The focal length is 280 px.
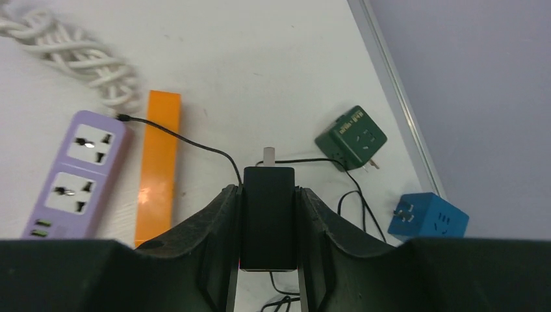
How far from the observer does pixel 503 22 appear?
313mm

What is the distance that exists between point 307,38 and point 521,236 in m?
0.393

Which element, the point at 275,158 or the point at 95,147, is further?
the point at 275,158

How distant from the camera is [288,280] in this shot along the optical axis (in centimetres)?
33.4

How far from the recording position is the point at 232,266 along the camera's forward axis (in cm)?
11.8

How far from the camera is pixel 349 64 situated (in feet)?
1.349

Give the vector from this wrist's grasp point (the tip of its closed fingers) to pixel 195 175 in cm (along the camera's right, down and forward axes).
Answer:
(-8.8, 0.5, 18.0)

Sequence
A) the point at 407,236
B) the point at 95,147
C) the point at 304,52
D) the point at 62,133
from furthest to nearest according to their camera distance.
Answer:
the point at 304,52 → the point at 407,236 → the point at 62,133 → the point at 95,147

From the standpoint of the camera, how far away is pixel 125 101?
1.057ft

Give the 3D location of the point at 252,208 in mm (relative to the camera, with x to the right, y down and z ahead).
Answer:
(-10, 24, 129)

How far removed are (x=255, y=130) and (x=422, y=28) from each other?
289mm

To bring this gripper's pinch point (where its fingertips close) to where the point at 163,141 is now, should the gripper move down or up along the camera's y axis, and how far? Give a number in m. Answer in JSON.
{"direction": "up", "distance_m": 0.032}

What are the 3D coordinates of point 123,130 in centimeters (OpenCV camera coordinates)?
(-15.2, -2.5, 28.4)

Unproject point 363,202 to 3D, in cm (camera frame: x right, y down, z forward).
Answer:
(12.0, 6.2, 37.5)

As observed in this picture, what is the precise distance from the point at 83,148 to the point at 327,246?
0.282 meters

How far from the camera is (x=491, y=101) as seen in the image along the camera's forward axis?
0.349 meters

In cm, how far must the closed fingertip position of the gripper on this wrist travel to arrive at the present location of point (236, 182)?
19.6

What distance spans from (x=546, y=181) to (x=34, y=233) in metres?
0.538

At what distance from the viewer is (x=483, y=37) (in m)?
0.336

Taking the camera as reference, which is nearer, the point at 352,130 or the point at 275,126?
the point at 352,130

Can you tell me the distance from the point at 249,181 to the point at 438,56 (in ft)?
1.278

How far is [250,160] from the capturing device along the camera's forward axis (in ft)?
1.145

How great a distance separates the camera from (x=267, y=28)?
0.388m

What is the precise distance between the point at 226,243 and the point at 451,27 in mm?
416

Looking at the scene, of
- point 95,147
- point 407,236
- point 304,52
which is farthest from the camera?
point 304,52

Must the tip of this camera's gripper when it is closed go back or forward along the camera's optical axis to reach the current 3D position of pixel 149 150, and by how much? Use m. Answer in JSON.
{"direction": "forward", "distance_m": 0.126}

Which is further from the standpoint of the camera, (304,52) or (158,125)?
(304,52)
